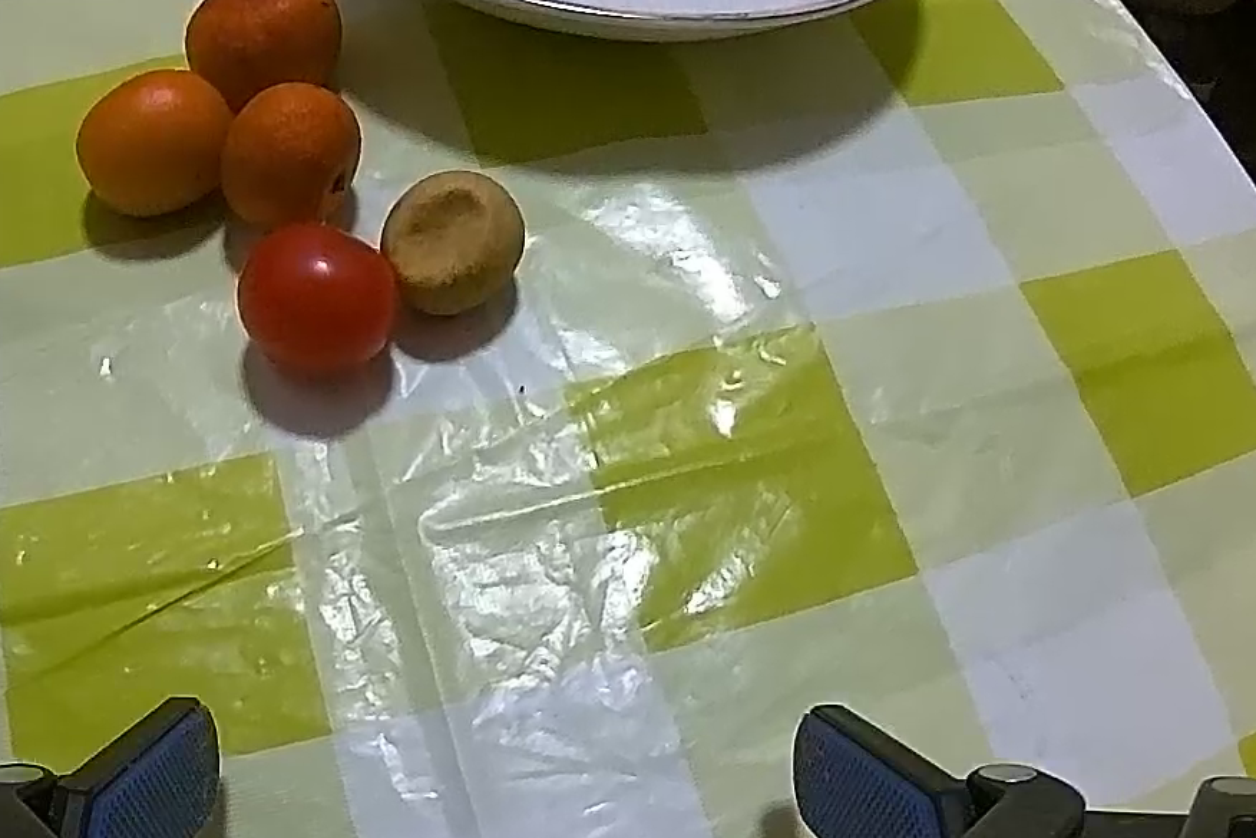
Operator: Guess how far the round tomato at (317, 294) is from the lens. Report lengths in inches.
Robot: 7.2
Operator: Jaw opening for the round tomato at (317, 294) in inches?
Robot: 1.1
